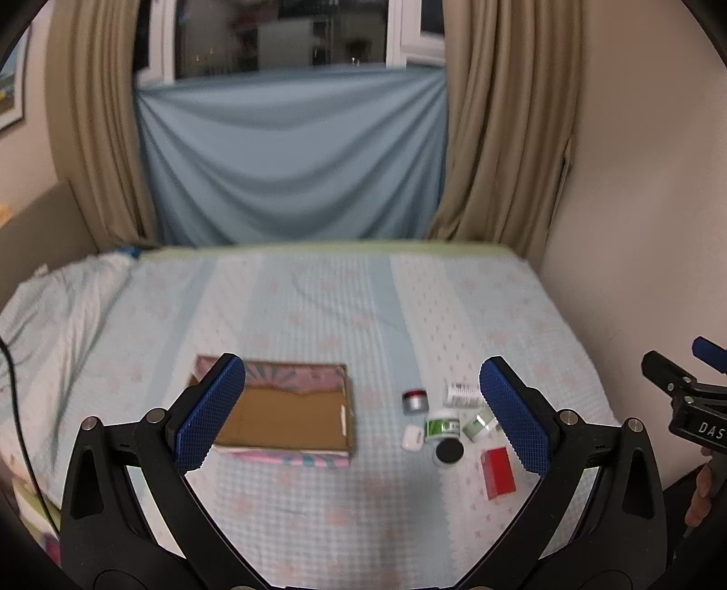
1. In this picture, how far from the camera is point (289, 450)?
38.7cm
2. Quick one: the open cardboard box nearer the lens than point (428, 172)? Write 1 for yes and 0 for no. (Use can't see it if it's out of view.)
1
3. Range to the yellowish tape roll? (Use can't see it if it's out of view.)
can't see it
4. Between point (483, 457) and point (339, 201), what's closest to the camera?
Point (483, 457)
